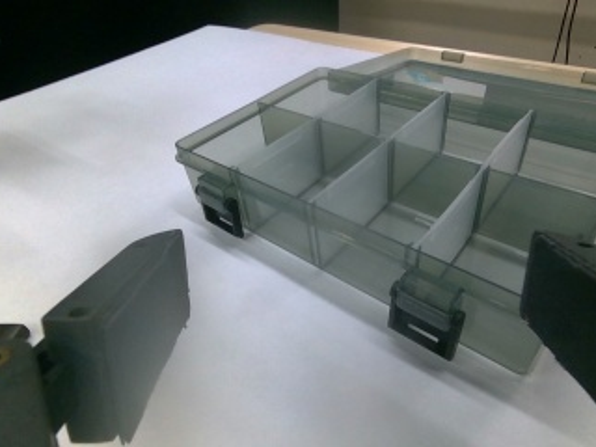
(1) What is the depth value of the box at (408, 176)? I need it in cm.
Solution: Close to 20.6 cm.
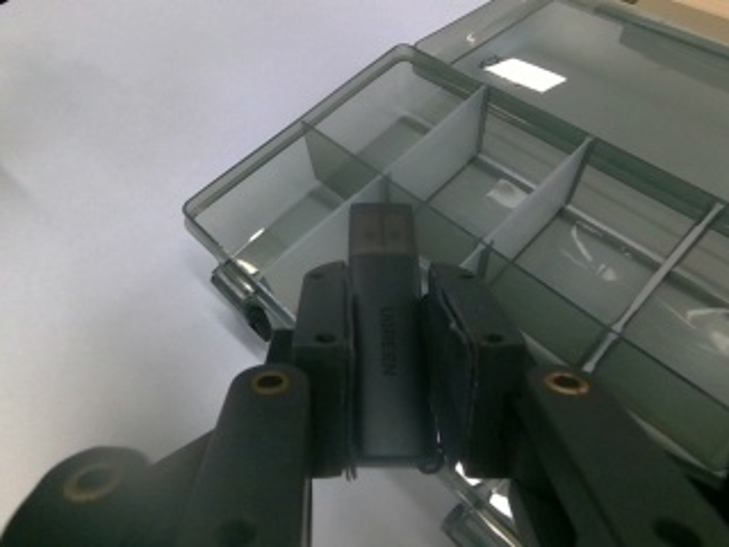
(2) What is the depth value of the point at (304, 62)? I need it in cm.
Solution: Close to 29.3 cm.
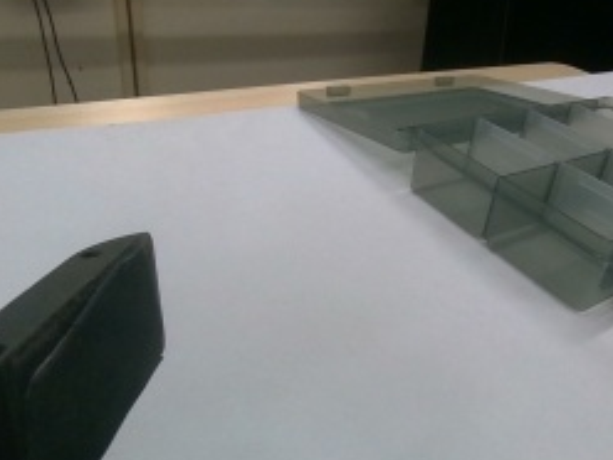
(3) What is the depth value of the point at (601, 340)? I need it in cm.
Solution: Close to 22.4 cm.
